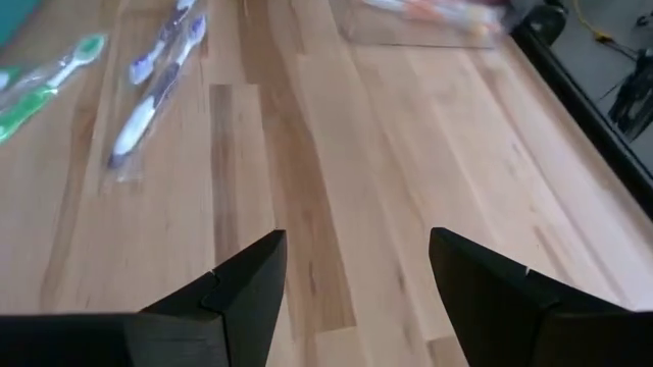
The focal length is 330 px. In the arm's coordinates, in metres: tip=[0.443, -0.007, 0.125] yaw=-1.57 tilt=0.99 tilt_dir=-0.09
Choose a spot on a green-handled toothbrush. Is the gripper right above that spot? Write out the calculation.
Green-handled toothbrush: at (37, 97)
Where the gripper would land: (321, 328)
Error right in the picture ≈ -0.235 m
Error up in the picture ≈ 0.158 m
Picture right, in the arm's axes = (cos(yaw), sin(yaw)) = (cos(-1.57), sin(-1.57)) = (0.001, -1.000)
Picture up, in the arm's axes = (-sin(yaw), cos(yaw)) = (1.000, 0.001)
Move = error right × picture right + error up × picture up = -0.235 × (0.001, -1.000) + 0.158 × (1.000, 0.001) = (0.158, 0.235) m
New position = tip + move = (0.443, -0.007) + (0.158, 0.235) = (0.601, 0.228) m
Distance to move = √(0.158² + 0.235²) = 0.283 m
Lined up (within 0.02 m)? 0.283 ≥ 0.02, so no
